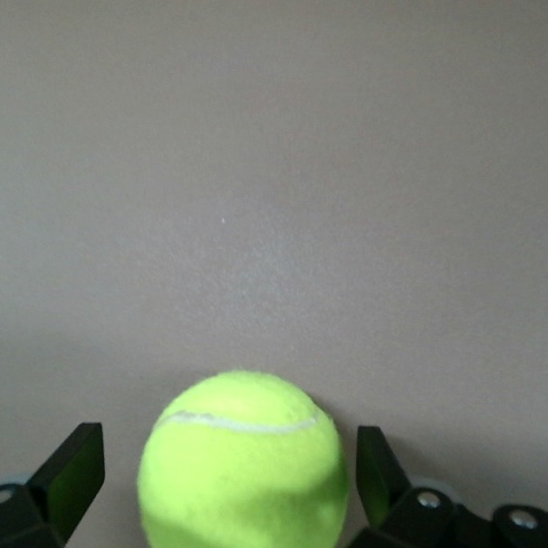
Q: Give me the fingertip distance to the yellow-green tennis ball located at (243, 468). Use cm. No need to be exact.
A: 4 centimeters.
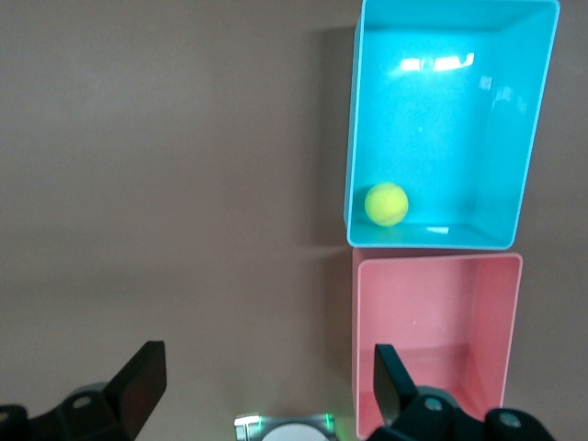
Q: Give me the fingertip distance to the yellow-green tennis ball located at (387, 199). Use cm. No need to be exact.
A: 36 centimeters.
